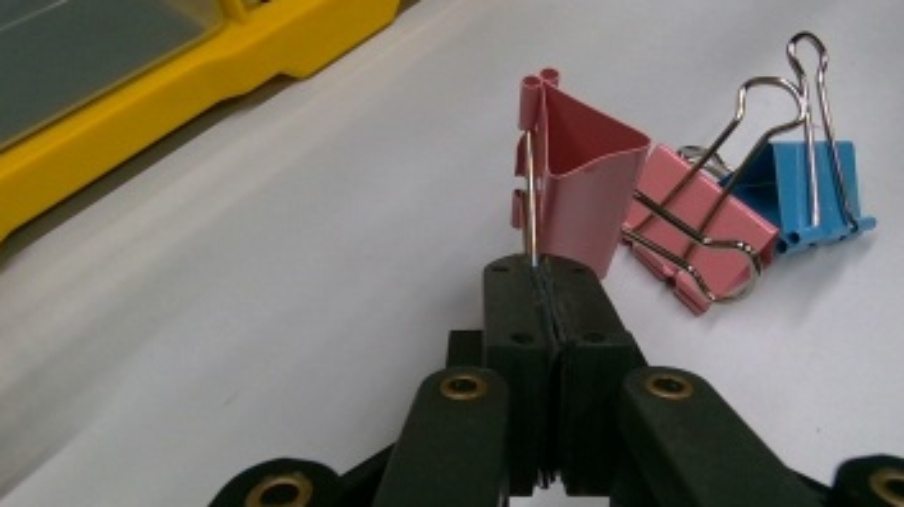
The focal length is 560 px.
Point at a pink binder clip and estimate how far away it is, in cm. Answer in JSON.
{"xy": [582, 175], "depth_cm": 9.0}
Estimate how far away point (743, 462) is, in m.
0.060
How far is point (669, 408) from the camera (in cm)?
7.0
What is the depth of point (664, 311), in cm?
15.2
